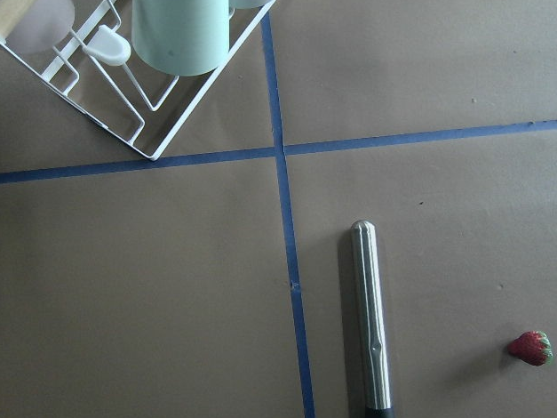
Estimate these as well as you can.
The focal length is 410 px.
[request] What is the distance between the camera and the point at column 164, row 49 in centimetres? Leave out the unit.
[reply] 29.6
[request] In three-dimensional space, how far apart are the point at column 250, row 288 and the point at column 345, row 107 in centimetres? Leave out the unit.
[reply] 20.3
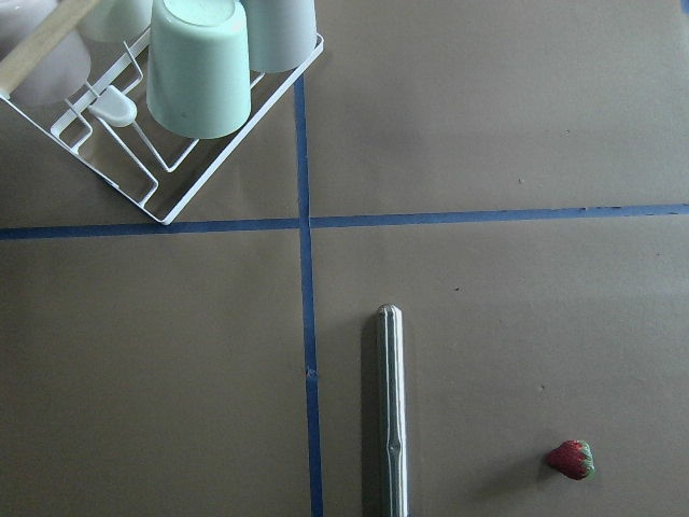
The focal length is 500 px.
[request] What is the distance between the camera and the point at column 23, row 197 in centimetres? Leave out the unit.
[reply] 43.7
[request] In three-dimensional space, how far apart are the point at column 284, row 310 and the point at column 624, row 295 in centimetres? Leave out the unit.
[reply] 31.4
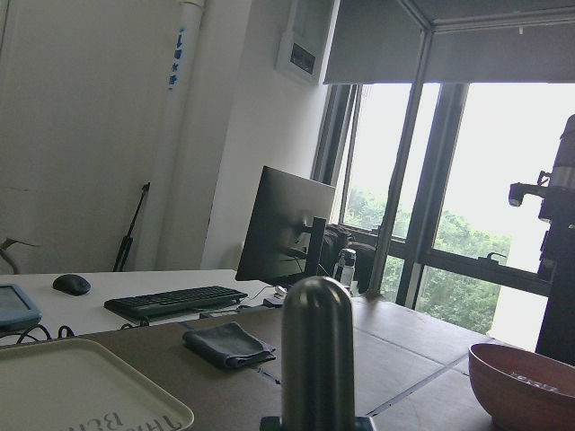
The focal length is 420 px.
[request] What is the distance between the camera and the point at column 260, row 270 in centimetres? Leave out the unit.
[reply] 120.9
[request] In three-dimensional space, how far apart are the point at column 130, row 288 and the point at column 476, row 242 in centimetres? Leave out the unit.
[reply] 212.2
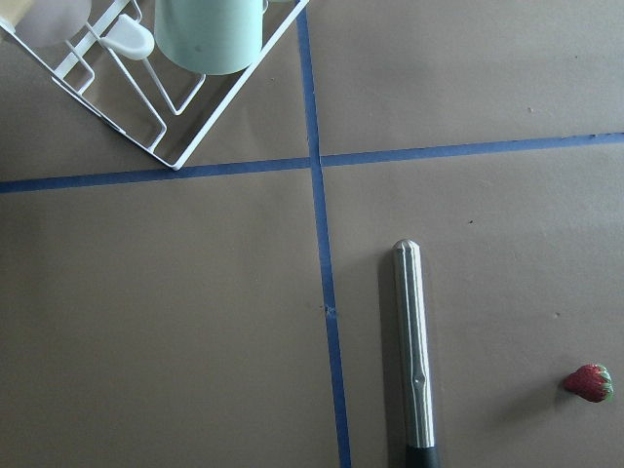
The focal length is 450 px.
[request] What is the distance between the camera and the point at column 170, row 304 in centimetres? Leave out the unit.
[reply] 38.8
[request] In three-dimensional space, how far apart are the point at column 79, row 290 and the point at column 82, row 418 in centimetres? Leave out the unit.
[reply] 10.7
